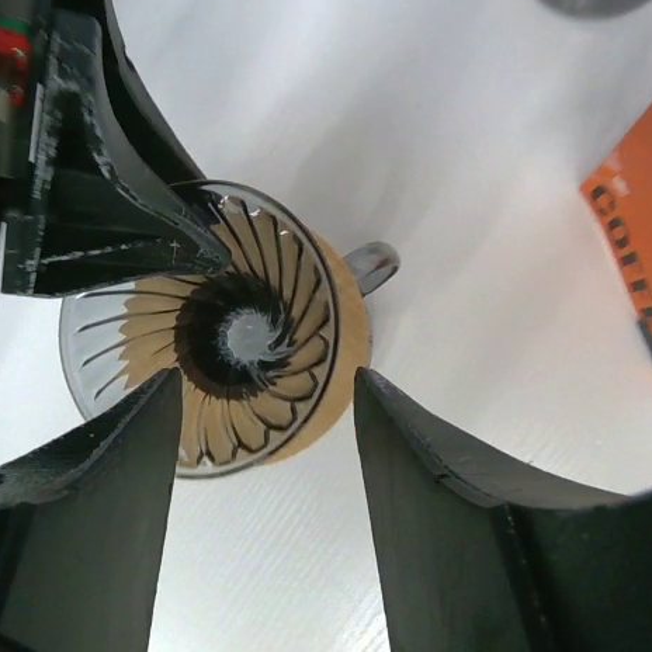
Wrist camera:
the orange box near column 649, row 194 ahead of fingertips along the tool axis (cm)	11.4
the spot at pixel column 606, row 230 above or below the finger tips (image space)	above
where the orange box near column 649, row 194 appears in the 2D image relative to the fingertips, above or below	above
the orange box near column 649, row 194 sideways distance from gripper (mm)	right 171
